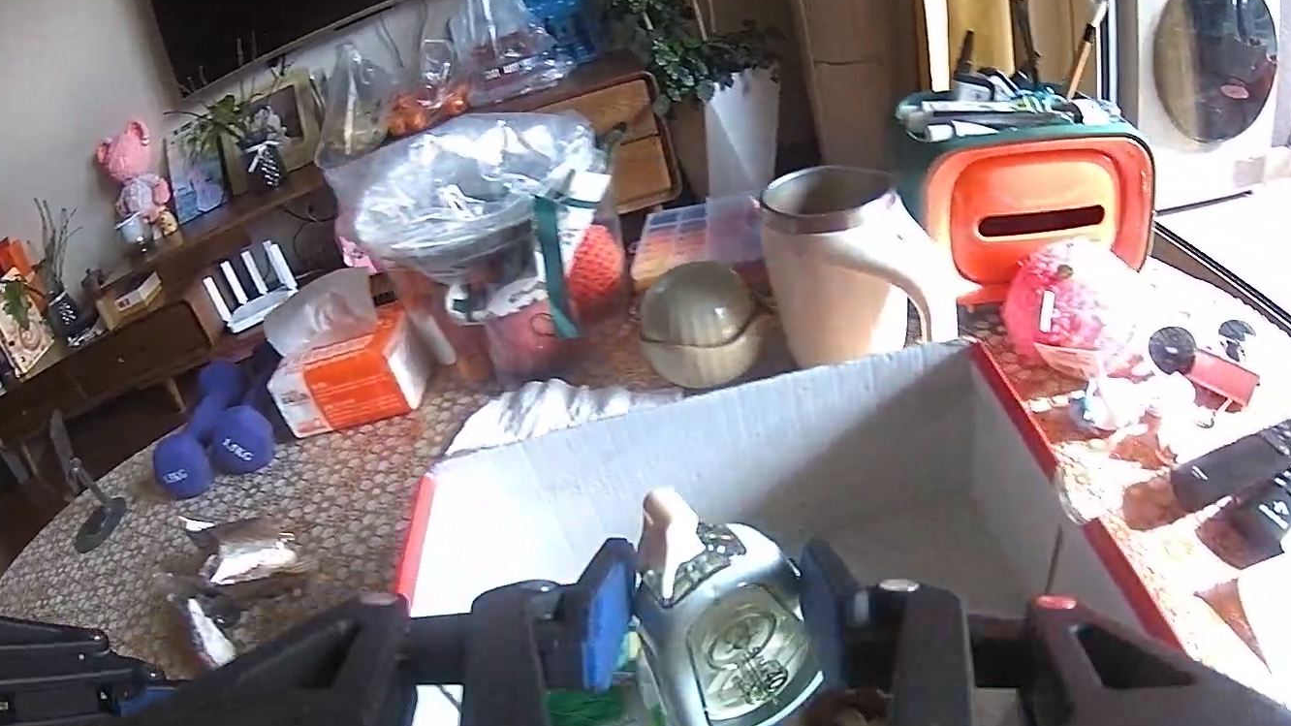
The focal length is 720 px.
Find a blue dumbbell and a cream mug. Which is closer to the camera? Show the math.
Blue dumbbell: at (184, 470), depth ≈ 53.0 cm
Cream mug: at (846, 256), depth ≈ 42.1 cm
Depths: 42.1 < 53.0
Closer: cream mug
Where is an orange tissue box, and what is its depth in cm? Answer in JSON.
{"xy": [367, 378], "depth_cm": 55.4}
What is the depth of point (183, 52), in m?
1.413
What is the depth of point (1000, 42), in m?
1.354
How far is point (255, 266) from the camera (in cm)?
174.4
